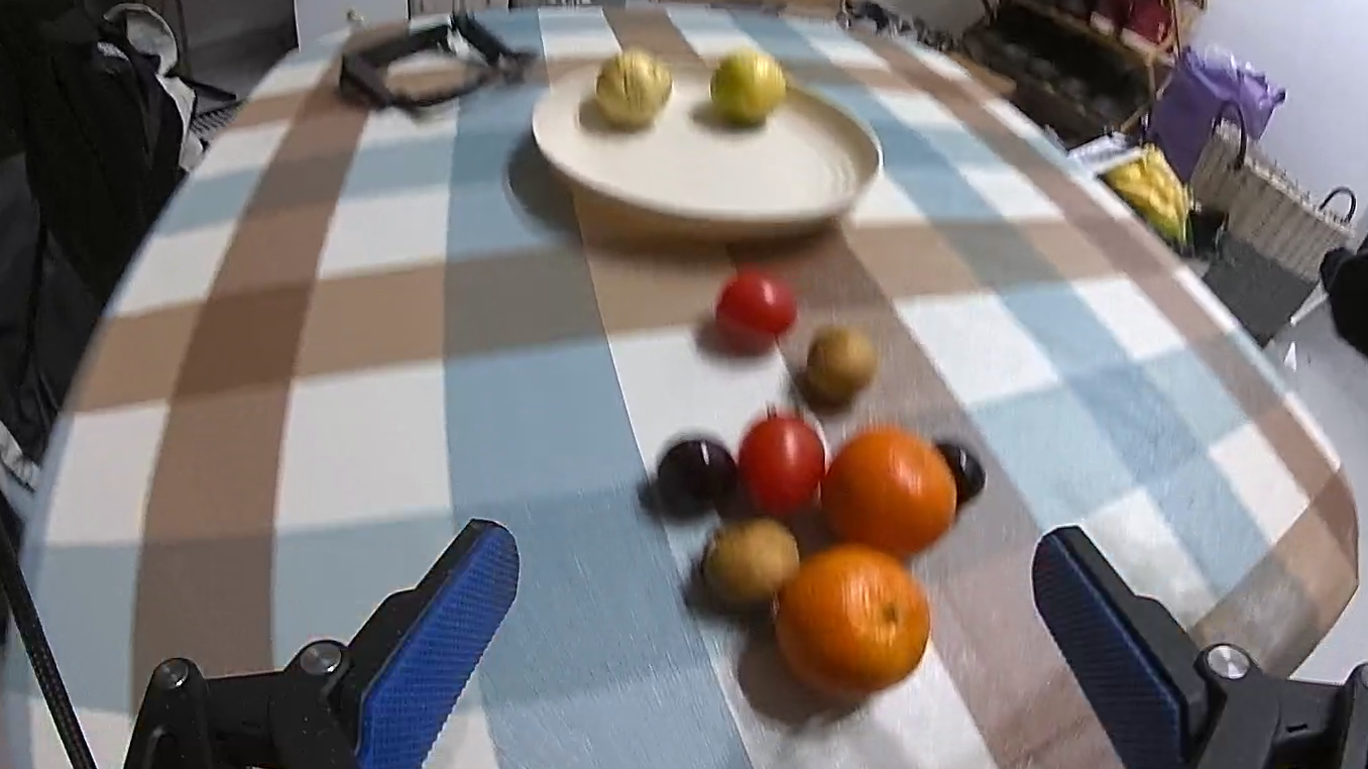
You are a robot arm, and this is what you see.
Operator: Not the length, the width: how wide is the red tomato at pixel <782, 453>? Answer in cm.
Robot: Just about 3.0 centimeters.
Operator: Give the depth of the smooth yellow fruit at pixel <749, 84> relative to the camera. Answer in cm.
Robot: Somewhere near 36.9 centimeters.
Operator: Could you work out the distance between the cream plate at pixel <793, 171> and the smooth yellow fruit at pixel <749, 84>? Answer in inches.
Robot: About 2.6 inches, straight-line.
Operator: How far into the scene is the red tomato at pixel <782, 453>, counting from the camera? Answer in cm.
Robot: Its depth is about 19.4 centimeters.
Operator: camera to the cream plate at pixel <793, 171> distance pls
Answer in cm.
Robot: Around 36.5 centimeters.
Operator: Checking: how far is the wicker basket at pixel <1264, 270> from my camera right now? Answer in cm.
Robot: Depth: 91.0 centimeters.
